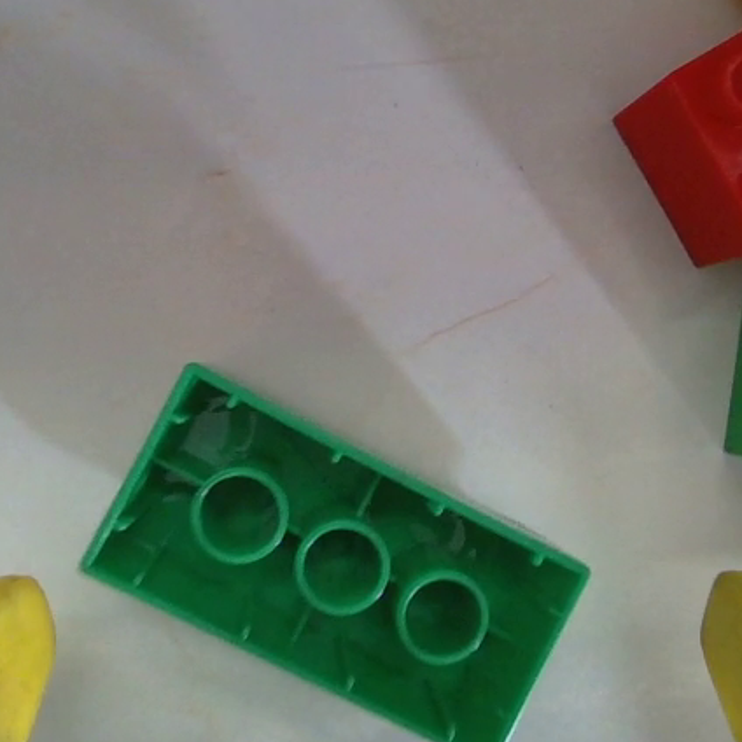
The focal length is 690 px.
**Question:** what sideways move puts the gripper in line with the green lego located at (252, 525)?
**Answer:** Left: 1.9 centimeters

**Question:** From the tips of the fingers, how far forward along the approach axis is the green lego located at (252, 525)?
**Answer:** 1.6 centimeters

